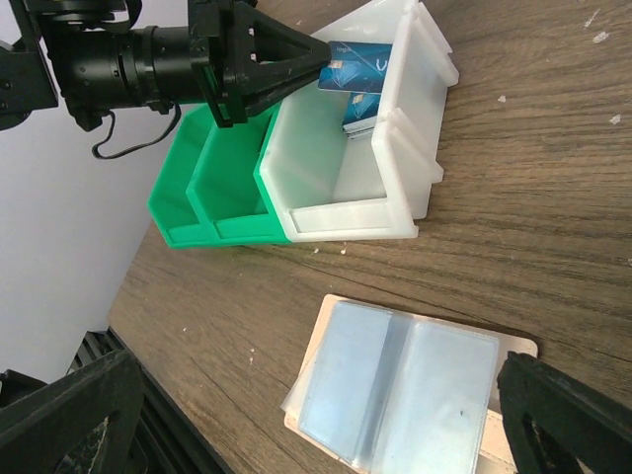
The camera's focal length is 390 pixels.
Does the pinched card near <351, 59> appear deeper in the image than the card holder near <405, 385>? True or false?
True
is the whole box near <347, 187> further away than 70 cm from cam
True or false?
False
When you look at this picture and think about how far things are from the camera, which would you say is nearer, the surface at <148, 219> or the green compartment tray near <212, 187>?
Pretty sure it's the green compartment tray near <212, 187>.
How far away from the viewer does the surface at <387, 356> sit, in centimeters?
Its depth is about 24.4 cm.
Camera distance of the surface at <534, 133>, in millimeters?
Around 248 mm.
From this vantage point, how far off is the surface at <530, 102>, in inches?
That's 10.2 in.
